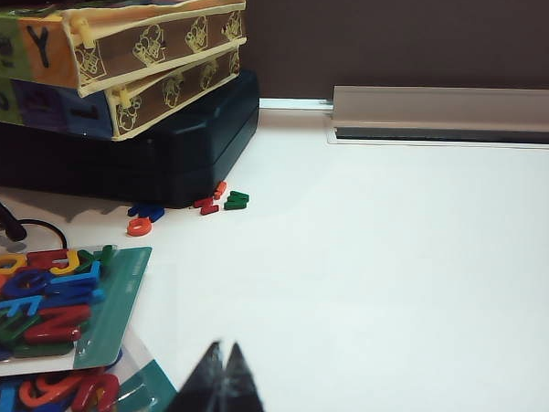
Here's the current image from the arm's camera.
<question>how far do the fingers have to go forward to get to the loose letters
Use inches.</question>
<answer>12.4</answer>
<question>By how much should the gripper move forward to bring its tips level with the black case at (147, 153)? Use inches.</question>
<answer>12.2</answer>
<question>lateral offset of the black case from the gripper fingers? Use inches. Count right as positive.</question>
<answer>-4.3</answer>
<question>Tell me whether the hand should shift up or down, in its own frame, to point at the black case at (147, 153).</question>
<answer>down</answer>
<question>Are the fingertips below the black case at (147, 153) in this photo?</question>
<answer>yes</answer>
